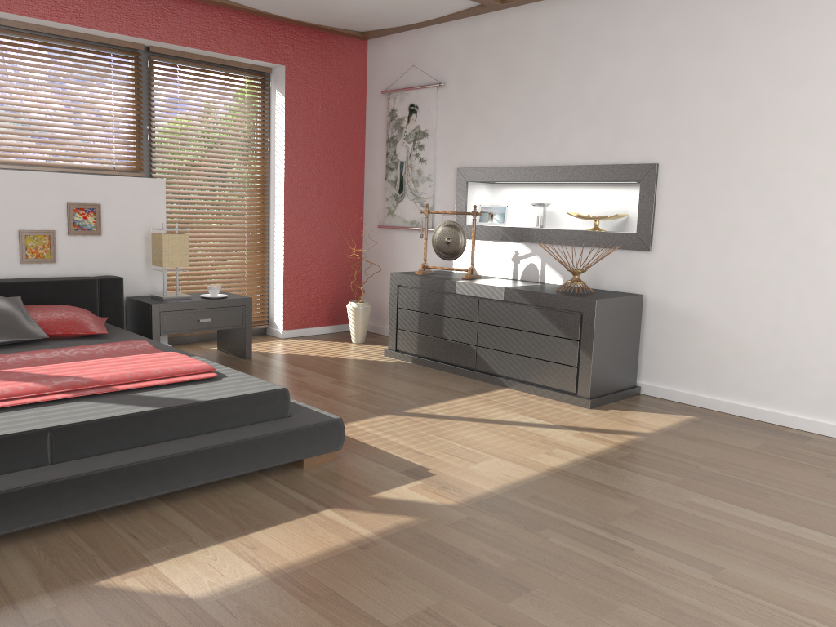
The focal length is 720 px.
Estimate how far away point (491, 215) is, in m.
5.274
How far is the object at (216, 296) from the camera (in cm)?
488.7
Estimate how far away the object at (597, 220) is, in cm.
468.5
